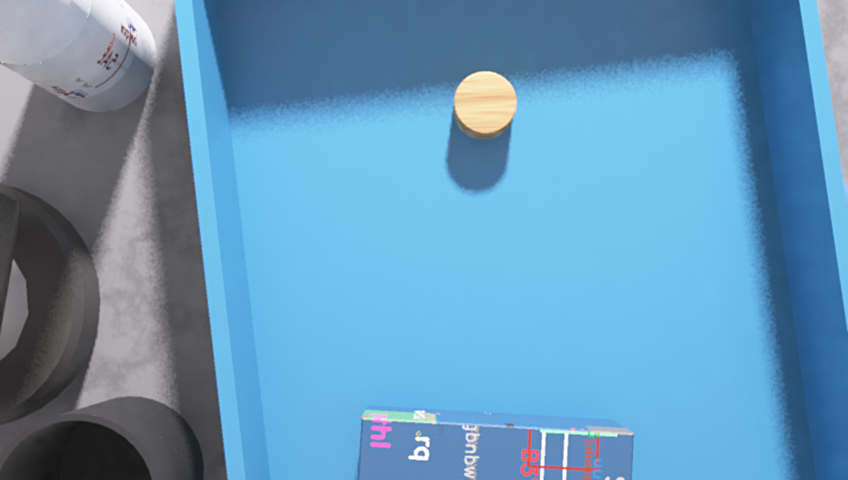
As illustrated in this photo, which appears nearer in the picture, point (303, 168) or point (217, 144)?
point (217, 144)

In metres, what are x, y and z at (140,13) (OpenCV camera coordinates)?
(-0.153, -0.122, 0.589)

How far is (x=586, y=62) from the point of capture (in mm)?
584

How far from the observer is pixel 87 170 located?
0.583 meters

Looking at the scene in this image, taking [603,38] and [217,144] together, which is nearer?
[217,144]

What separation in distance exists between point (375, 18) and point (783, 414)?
301mm

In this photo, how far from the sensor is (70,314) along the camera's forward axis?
54.4 cm

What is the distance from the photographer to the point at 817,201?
20.52 inches

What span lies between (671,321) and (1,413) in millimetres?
345

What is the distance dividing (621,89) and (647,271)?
0.322 feet

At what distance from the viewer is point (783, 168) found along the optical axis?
563mm

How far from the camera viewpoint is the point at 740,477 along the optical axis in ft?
1.873

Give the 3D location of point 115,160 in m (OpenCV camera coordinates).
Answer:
(-0.165, -0.043, 0.584)

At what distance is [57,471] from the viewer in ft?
1.856

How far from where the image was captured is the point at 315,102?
22.94 inches

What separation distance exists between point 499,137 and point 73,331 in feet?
0.790
